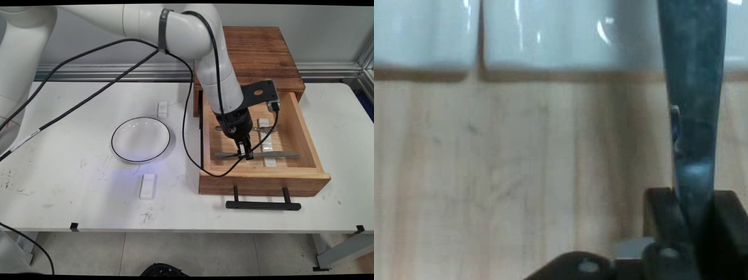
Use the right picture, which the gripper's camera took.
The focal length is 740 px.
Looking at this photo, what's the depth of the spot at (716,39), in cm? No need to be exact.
17 cm.
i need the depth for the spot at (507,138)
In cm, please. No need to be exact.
24 cm.
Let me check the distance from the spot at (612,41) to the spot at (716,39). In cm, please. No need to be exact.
7 cm.
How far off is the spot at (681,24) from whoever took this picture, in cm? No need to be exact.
17 cm.
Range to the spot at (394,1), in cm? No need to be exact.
24 cm.
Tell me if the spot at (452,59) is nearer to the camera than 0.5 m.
Yes.
